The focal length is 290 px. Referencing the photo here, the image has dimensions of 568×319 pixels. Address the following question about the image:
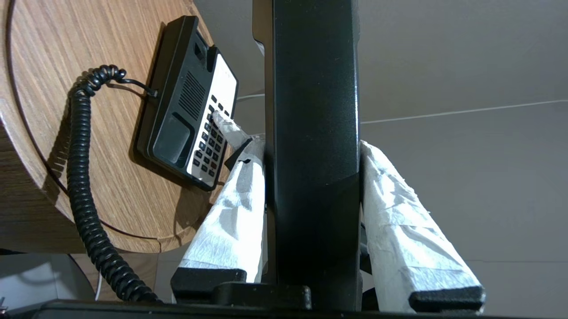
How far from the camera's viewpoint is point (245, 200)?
7.9 cm

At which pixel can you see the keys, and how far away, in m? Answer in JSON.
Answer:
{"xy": [210, 141], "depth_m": 0.434}

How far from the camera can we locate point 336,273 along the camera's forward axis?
3.73 inches

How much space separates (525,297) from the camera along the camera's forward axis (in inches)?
31.00

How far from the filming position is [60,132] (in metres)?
0.255

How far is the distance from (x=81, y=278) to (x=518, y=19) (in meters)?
1.131

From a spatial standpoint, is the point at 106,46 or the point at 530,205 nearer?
the point at 106,46

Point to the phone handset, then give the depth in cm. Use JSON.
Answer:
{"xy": [313, 88], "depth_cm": 9.6}

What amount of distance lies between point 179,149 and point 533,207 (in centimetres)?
100.9

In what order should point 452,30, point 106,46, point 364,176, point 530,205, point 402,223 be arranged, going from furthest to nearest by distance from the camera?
point 530,205
point 452,30
point 106,46
point 364,176
point 402,223

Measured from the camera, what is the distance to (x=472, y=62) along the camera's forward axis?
2.592ft

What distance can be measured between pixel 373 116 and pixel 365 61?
0.303m

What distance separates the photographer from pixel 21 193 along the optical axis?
9.31 inches

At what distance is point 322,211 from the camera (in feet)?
0.312

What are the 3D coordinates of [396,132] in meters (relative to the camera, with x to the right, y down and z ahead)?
(0.402, -0.112, 1.045)

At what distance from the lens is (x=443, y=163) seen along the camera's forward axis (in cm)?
96.6

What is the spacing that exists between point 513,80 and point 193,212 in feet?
3.208

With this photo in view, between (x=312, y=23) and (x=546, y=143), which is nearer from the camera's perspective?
(x=312, y=23)

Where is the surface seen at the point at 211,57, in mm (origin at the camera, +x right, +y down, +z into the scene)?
(-112, -161, 440)
